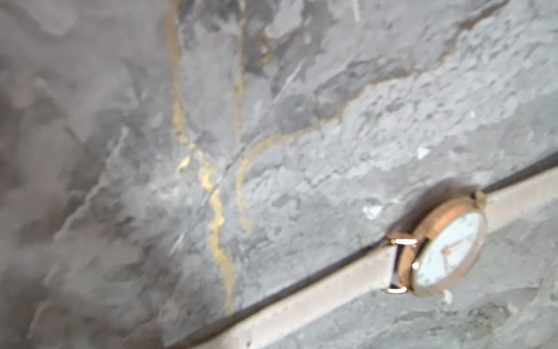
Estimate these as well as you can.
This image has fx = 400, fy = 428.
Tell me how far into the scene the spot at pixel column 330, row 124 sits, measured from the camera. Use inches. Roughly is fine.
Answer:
4 in
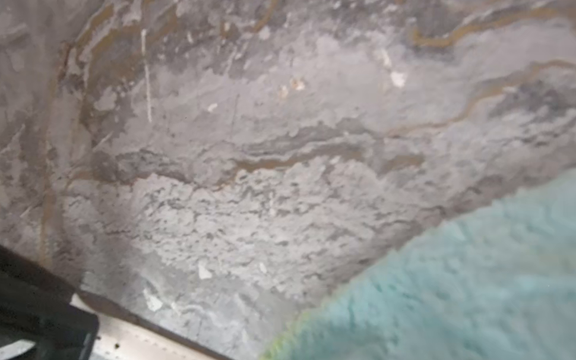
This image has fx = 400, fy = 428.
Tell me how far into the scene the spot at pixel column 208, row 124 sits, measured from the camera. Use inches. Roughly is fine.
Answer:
5 in
